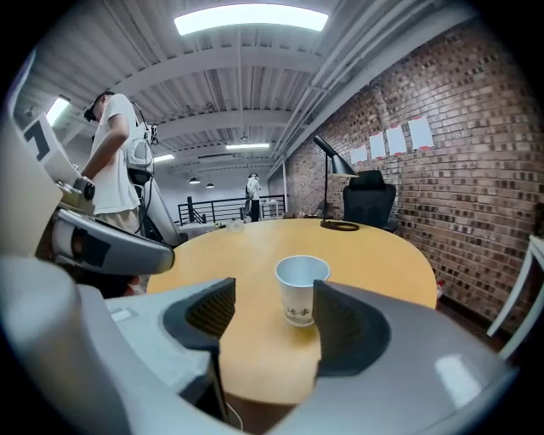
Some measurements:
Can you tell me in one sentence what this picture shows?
A robot gripper's view of a round wooden-coloured table with a white cup on it, in a large room with a brick wall, a black lamp and a person standing to the left.

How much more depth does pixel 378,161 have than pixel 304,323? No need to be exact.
4 ft

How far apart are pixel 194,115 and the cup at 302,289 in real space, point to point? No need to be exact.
12 ft

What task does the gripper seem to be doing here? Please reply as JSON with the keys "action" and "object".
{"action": "reaching to grasp", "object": "white cup"}

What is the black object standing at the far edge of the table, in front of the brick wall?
It is a black desk lamp.

